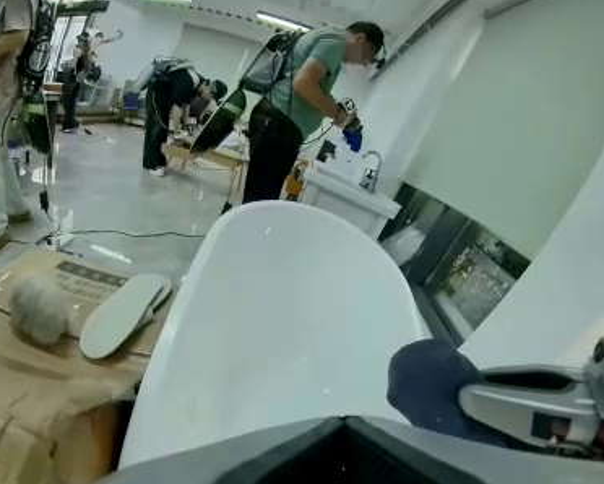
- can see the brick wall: no
- point x=232, y=414 distance from viewpoint (inches): 26.7
- bathtub in view: yes
